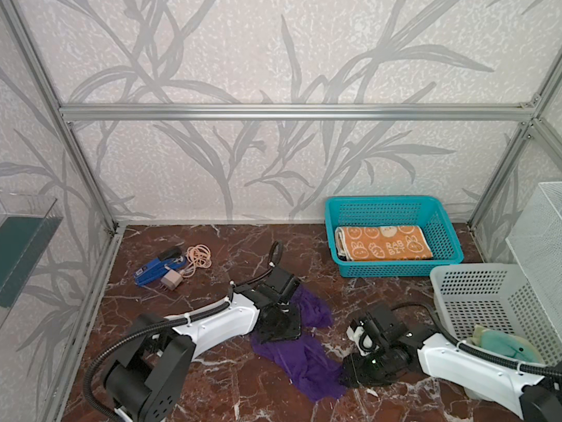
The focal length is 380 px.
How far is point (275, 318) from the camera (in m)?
0.74
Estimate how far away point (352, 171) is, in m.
1.15
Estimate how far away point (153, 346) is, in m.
0.55
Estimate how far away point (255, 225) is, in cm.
124.5
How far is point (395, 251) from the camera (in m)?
1.14
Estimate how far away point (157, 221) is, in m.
1.29
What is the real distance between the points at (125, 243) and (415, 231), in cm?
90.9
